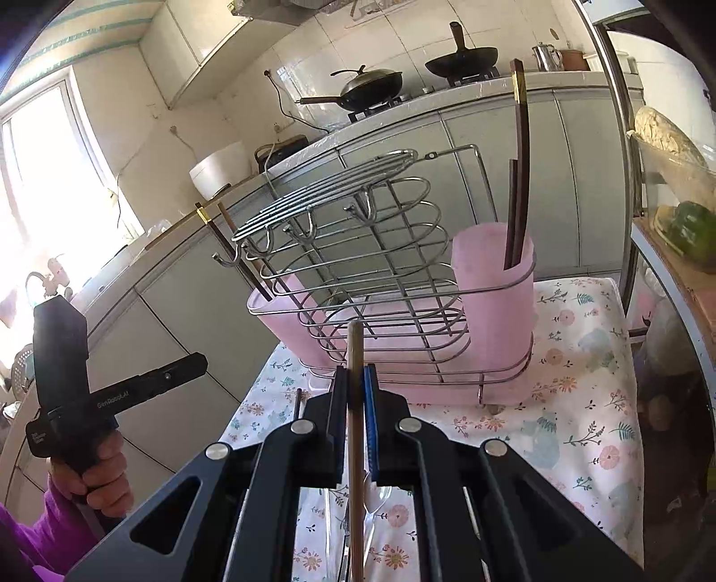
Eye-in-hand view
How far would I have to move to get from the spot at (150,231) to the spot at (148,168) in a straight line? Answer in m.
0.379 metres

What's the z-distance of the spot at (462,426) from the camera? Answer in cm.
23.9 centimetres

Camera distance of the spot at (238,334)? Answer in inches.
36.4 inches

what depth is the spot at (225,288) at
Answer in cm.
89.3 centimetres

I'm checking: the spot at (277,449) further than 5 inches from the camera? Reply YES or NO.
NO

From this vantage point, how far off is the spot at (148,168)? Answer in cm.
102.0 centimetres

